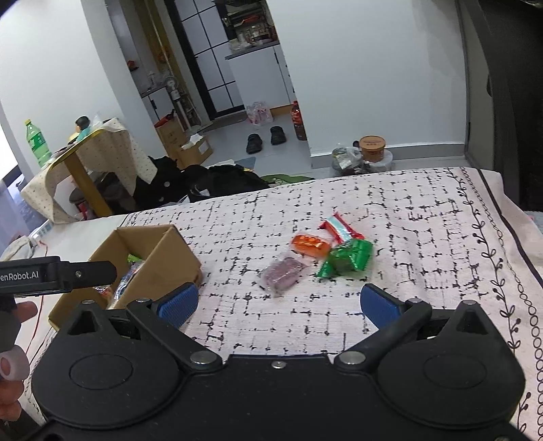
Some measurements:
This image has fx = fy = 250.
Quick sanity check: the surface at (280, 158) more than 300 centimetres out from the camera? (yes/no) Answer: no
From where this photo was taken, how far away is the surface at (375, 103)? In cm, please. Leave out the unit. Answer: 111.2
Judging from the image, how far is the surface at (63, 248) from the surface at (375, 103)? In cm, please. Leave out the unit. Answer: 147.9
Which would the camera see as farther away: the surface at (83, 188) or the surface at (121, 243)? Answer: surface at (83, 188)
